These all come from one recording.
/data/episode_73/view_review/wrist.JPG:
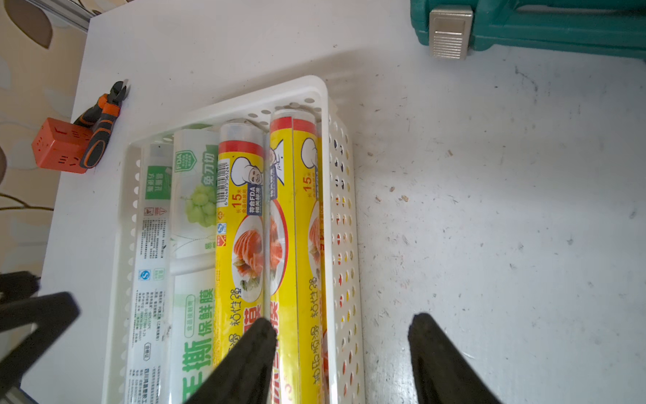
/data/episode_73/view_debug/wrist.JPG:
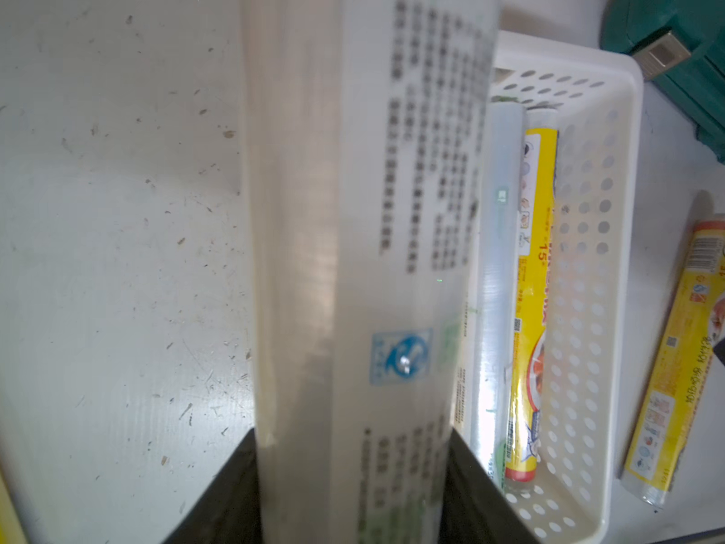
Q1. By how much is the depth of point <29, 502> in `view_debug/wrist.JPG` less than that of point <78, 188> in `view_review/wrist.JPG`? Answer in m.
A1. 0.278 m

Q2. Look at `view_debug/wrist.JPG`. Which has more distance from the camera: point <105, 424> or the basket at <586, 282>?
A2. the basket at <586, 282>

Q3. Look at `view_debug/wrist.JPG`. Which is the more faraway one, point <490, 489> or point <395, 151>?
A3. point <490, 489>

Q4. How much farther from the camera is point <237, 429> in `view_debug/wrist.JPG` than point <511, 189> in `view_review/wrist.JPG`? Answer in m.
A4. 0.044 m

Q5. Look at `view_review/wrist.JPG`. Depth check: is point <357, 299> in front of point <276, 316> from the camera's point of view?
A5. no

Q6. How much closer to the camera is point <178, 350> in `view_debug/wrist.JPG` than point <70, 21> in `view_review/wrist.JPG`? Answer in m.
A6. 0.350 m

